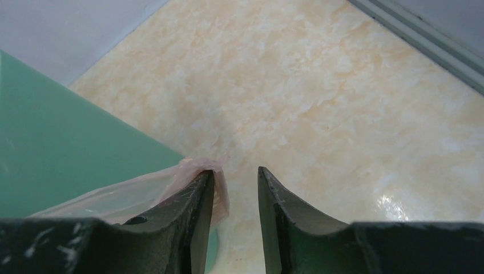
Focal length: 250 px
[INFO] sideways move to the bin located at [63, 143]: left 120 mm
